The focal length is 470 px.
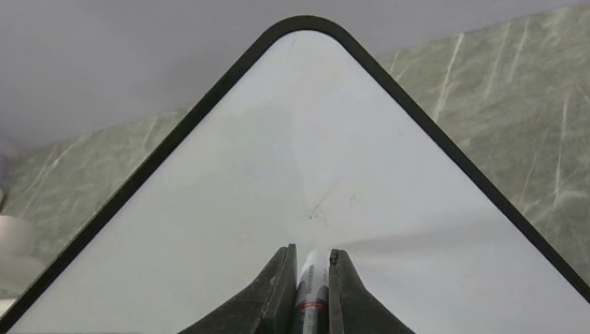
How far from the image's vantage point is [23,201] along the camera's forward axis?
76.8 centimetres

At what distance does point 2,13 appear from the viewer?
57.1 centimetres

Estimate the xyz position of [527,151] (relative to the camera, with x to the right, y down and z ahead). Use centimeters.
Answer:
(19.4, -1.3, 37.6)

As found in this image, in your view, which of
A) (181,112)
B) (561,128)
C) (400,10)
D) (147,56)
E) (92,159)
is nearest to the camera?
(561,128)

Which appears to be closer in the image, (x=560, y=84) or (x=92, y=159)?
(x=560, y=84)

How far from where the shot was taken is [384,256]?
20.4 cm

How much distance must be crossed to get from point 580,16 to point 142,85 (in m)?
0.515

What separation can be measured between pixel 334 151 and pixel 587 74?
303 millimetres

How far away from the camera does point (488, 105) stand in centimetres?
41.7

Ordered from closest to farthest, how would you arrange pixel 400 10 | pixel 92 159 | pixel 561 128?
pixel 561 128
pixel 400 10
pixel 92 159

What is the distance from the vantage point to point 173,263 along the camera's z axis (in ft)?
0.673

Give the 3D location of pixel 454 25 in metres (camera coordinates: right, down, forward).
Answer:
(0.161, -0.143, 0.470)

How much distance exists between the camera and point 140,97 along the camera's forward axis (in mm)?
665

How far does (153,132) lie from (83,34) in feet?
0.500

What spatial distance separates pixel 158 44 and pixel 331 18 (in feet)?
0.700

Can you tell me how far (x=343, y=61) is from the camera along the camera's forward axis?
198mm

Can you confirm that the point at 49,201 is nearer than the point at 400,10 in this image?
No

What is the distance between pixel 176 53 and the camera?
579mm

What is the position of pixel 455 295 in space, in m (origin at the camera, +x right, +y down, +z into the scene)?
(0.074, 0.060, 0.207)

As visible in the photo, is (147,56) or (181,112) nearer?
(147,56)

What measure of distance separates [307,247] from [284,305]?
0.099m

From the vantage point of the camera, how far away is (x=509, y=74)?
422mm

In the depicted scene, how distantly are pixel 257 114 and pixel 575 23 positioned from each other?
1.185ft
